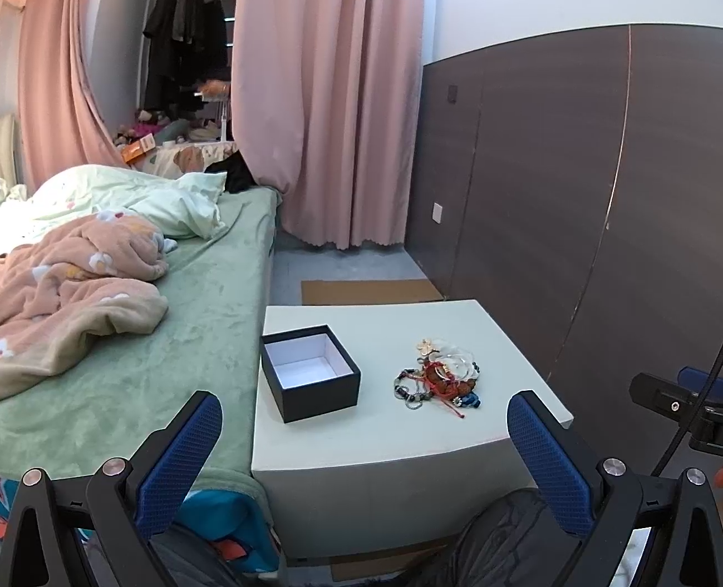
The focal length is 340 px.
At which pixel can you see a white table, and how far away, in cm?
[375,440], 39.4 cm

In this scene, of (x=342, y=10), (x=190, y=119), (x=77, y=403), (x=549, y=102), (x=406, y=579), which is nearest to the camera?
(x=77, y=403)

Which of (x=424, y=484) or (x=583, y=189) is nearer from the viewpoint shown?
(x=424, y=484)

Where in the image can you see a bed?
[148, 328]

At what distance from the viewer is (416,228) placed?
6.625 feet

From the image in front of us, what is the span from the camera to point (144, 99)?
174.8cm

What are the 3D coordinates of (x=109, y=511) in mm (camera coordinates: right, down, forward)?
(-58, 50, 50)

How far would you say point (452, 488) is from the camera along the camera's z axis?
0.429 m

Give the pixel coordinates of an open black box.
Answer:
[311,372]

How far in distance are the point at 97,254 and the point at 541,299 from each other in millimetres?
1182

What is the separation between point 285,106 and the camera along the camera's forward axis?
157.2 centimetres

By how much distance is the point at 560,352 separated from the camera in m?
0.881

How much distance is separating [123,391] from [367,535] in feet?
1.483

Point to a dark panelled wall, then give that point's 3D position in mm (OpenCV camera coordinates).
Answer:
(609,217), at (623, -190, 680)

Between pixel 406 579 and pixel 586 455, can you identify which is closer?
pixel 586 455

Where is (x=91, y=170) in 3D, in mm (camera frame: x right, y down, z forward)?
(-1427, -648, 1298)

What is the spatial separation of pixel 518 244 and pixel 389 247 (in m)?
1.242

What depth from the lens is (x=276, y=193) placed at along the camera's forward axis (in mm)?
1682

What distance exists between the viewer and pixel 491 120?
1152mm

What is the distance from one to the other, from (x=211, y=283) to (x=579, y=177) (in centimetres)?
98.5

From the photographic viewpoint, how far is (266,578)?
0.345 meters
